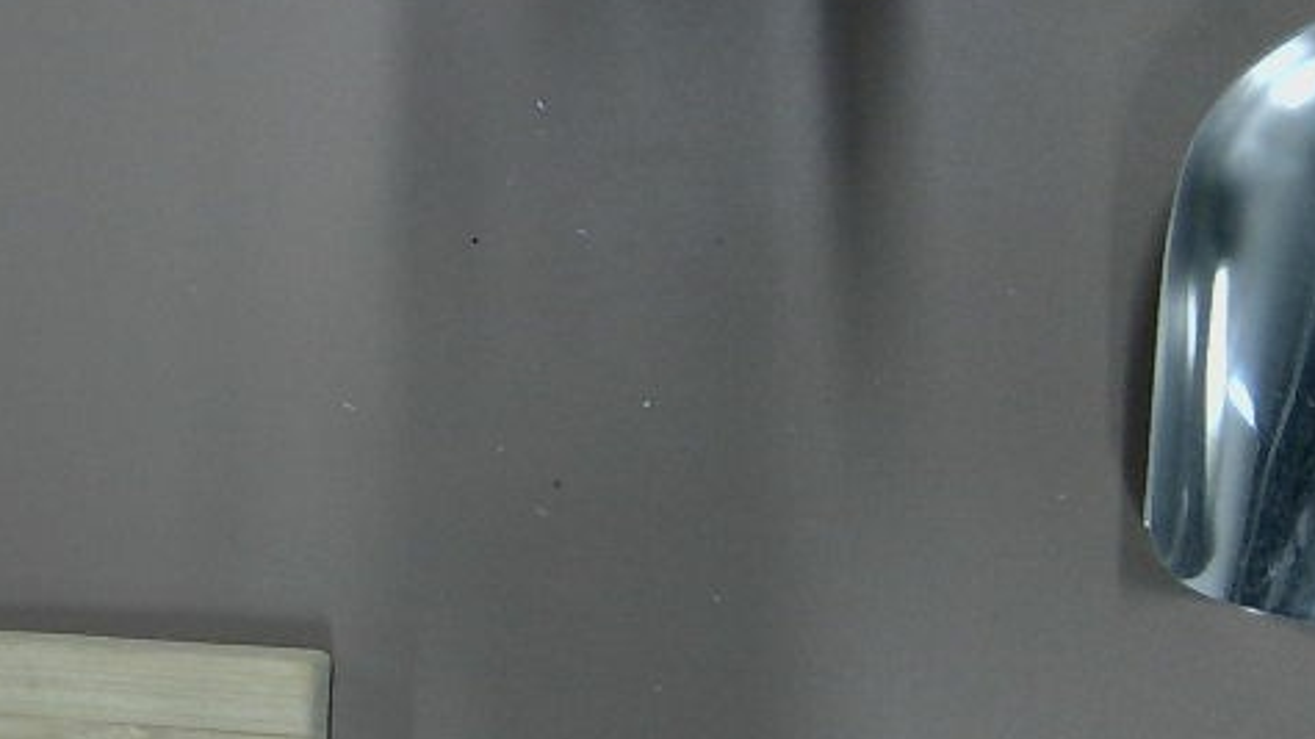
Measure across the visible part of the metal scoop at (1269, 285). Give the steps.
Actual span ≈ 13.4 cm
Endpoints: (1269, 56), (1269, 610)
Span in the image = 610 - 56 = 554 px
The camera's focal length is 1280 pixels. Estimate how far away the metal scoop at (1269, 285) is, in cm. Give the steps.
Distance = focal length × actual span / span in the image = 1280 × 13.4 / 554 = 31.0 cm
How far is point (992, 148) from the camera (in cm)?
34.9
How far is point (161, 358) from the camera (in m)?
0.384
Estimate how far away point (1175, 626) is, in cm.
32.4
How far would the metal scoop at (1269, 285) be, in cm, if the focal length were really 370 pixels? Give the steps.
Distance = focal length × actual span / span in the image = 370 × 13.4 / 554 = 8.9 cm
